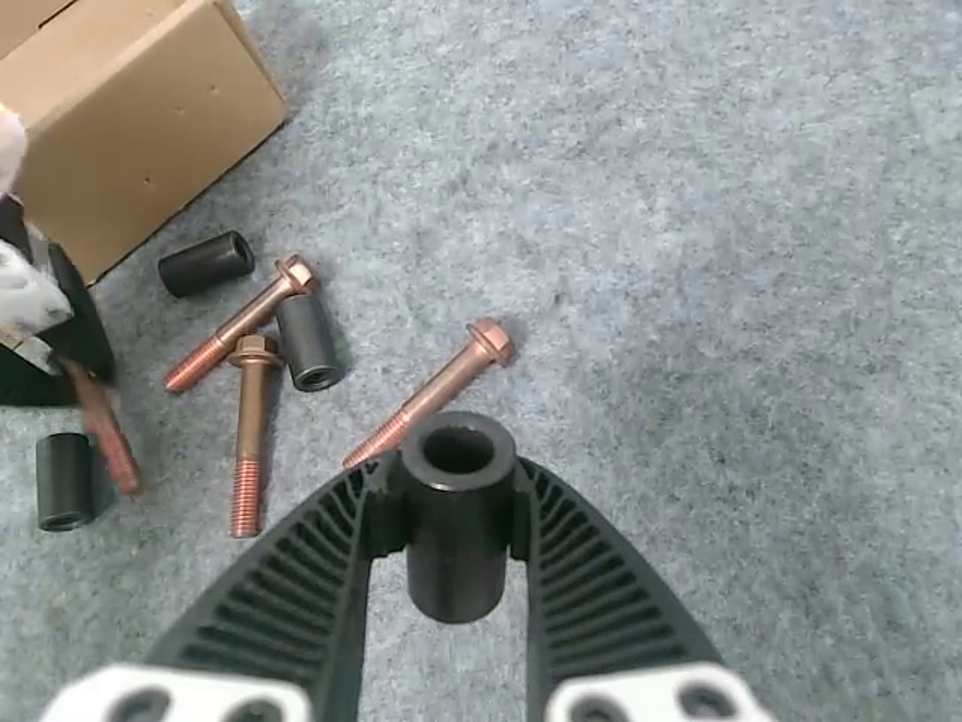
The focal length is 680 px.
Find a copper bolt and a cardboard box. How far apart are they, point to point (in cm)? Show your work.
Copper bolt: pixel (295, 279), depth ≈ 26.6 cm
Cardboard box: pixel (142, 97), depth ≈ 26.4 cm
Offset in the image plane ≈ 9.2 cm
Depth offset = 26.6 − 26.4 = 0.2 cm
Total distance = √(offset in the image plane² + depth offset²) = √(9.2² + 0.2²) = 9.2 cm
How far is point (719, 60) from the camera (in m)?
0.28
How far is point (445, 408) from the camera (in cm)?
24.9
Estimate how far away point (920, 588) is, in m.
0.20
